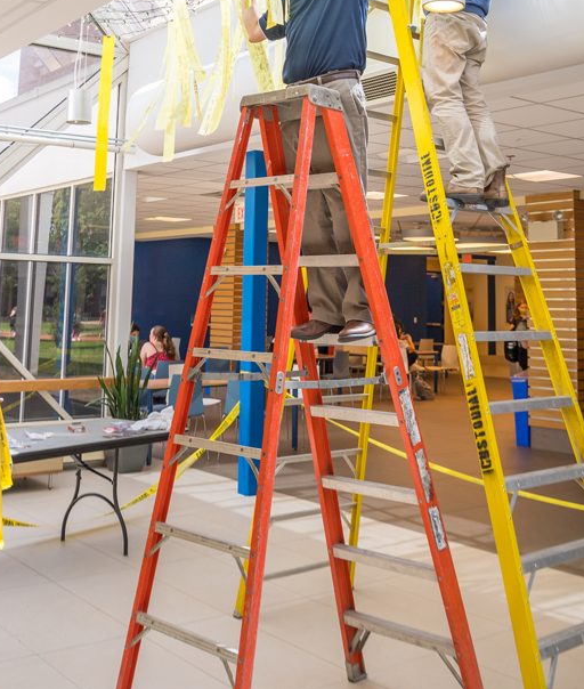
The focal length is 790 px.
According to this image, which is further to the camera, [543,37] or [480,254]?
[480,254]

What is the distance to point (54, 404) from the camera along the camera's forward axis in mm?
8277

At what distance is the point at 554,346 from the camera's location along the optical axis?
10.3 feet

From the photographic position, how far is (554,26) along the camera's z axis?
12.6 feet

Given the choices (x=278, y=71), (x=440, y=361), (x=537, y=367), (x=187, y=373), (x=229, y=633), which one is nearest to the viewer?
(x=187, y=373)

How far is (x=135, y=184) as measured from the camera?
8781mm

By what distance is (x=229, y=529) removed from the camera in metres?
5.60

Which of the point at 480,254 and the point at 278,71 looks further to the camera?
the point at 480,254

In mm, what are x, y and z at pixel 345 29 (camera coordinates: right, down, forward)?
(184, -1093, 2671)

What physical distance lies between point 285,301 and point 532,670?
154cm

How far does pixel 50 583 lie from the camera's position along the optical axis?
4.47 m

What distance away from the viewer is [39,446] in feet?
15.4

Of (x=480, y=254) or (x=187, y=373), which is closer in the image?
(x=187, y=373)

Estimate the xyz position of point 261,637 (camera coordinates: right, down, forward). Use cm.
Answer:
(-13, 133, 367)

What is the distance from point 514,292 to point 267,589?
1622 centimetres

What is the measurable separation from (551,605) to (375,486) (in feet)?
6.37

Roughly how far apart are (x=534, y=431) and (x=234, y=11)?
584 centimetres

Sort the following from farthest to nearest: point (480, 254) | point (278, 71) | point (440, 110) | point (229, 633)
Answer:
point (480, 254)
point (278, 71)
point (229, 633)
point (440, 110)

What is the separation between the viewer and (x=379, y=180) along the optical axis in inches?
383

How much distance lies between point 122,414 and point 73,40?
160 inches

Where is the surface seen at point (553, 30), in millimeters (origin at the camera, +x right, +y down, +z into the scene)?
(1326, -1592, 3857)

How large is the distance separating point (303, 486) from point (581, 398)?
415cm

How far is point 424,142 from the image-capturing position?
295 centimetres
